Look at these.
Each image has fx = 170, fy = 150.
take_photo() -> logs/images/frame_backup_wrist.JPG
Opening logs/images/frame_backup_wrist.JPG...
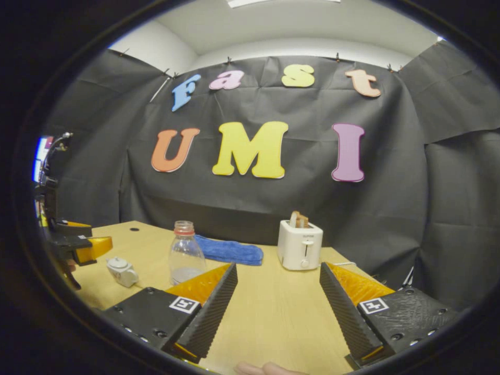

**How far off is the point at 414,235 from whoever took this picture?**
493 mm

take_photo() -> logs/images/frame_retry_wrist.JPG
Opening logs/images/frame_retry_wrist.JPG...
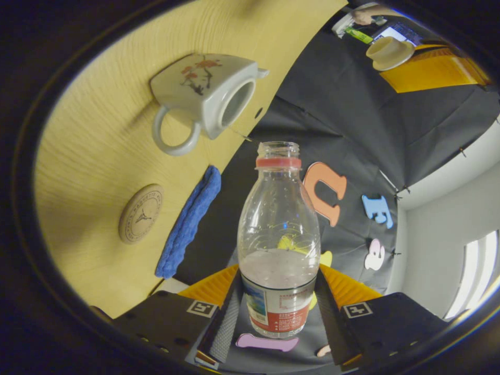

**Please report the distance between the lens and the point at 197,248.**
599 mm

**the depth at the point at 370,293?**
67 mm

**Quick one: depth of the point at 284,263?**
94 mm

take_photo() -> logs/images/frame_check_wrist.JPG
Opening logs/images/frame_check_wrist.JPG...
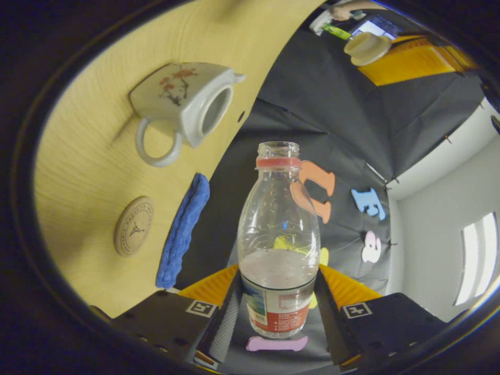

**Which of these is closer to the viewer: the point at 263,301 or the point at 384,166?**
The point at 263,301

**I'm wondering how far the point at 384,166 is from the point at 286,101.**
754 mm

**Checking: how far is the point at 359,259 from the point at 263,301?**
791 mm

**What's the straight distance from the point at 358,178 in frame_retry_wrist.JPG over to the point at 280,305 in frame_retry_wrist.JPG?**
840 mm

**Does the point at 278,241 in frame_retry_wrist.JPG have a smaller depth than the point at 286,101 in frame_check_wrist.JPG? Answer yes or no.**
Yes

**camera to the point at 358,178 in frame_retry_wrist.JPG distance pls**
735 mm

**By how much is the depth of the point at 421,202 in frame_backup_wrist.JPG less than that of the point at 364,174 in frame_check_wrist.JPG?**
296 mm

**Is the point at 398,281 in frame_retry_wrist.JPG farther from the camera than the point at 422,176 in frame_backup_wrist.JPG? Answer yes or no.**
Yes

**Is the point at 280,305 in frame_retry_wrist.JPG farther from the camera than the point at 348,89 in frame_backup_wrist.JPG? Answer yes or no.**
No

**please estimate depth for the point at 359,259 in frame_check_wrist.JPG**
630 mm

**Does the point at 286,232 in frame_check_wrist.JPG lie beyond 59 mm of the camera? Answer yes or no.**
Yes

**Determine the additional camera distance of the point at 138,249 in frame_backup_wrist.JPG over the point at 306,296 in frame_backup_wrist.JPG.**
190 mm

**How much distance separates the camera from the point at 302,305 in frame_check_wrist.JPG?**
96 mm

